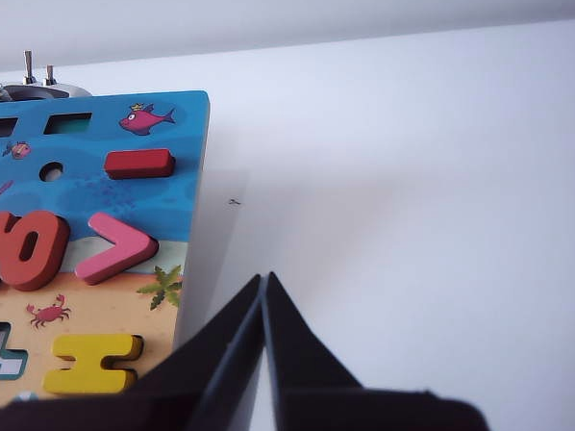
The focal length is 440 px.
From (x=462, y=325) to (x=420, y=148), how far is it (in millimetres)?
137

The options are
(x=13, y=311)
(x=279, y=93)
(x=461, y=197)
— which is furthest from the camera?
(x=279, y=93)

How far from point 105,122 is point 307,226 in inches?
5.02

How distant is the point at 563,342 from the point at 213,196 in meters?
0.215

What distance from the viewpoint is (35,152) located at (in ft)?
0.709

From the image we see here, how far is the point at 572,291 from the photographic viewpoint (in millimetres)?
239

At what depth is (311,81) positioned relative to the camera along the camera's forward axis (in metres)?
0.384

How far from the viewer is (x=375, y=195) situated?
0.286 metres

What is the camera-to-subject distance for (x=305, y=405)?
0.158 feet

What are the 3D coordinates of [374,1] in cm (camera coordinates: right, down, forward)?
(8.0, -19.6, 39.8)

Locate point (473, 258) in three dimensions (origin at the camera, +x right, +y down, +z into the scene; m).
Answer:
(0.108, 0.025, 0.254)

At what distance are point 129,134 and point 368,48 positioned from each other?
0.278m

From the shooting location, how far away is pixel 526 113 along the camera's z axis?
0.331 meters

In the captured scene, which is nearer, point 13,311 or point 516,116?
point 13,311

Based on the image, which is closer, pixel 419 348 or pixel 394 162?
pixel 419 348

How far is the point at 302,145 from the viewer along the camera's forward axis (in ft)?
1.063

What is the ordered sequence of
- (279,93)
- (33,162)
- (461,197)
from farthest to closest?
1. (279,93)
2. (461,197)
3. (33,162)

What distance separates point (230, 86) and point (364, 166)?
0.160 m

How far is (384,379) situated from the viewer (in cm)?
20.2

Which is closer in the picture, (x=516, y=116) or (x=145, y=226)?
(x=145, y=226)

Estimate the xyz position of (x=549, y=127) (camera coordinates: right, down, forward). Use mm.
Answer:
(191, -64, 318)

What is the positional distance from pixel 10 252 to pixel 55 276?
0.021m

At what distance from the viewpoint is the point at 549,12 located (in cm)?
39.7
